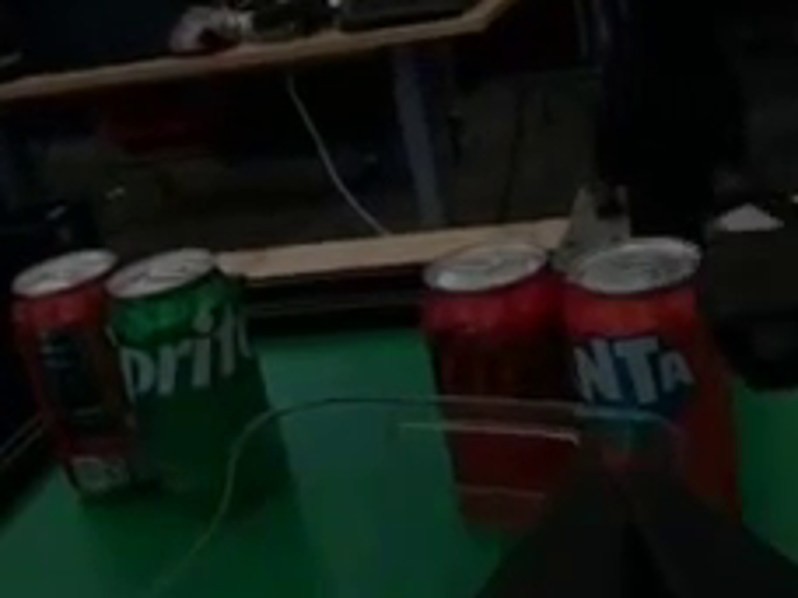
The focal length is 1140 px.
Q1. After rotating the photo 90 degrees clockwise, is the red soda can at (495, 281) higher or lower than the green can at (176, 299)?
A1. lower

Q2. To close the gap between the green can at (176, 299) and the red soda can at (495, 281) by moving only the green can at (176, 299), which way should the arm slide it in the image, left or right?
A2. right

